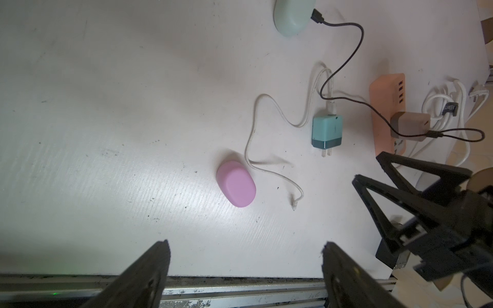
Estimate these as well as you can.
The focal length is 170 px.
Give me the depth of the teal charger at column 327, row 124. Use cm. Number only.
25.1

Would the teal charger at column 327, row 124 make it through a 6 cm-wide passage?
yes

